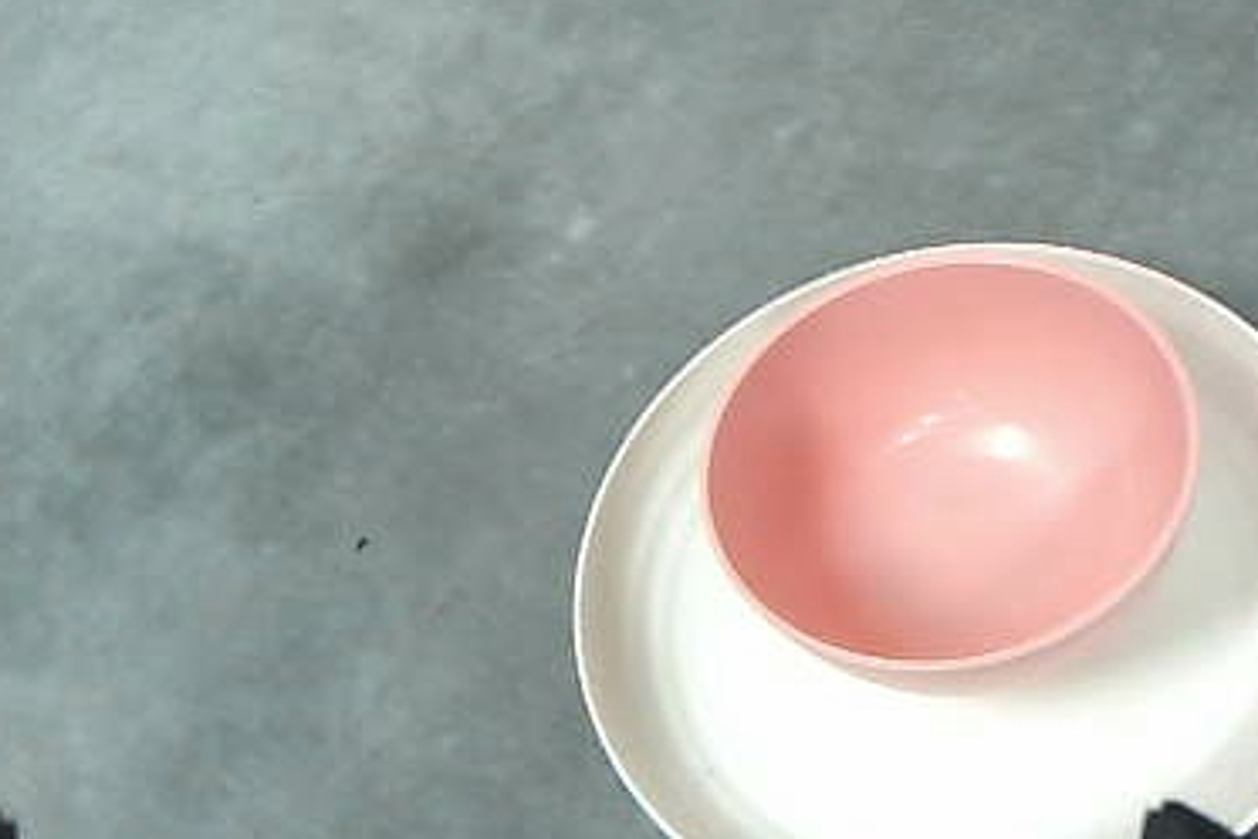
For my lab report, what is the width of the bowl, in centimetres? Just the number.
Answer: 11.9
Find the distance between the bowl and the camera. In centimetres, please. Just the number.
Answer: 43.1
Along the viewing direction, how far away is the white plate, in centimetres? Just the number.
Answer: 38.4
